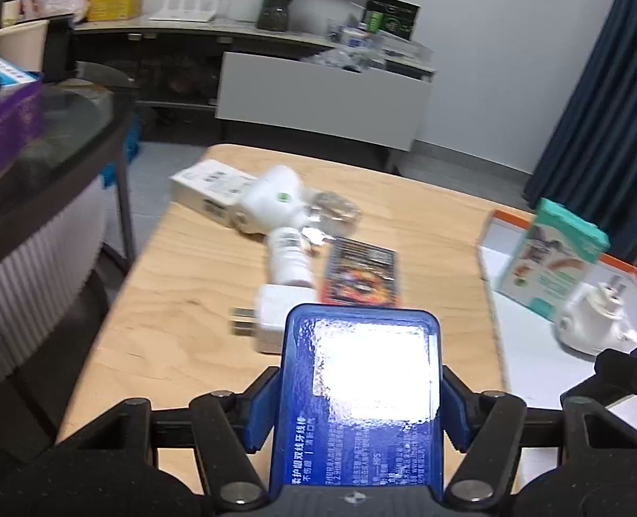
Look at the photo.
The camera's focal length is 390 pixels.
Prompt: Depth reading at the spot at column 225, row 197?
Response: About 13.5 in

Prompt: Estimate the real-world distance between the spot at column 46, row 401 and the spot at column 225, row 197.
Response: About 15.8 in

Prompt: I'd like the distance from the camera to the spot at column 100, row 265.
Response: About 30.9 in

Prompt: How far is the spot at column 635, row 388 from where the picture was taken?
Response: About 5.1 in

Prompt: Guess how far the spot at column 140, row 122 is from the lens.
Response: About 50.0 in

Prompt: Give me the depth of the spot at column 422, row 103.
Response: About 42.9 in

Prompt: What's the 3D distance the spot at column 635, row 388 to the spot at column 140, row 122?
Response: About 59.1 in

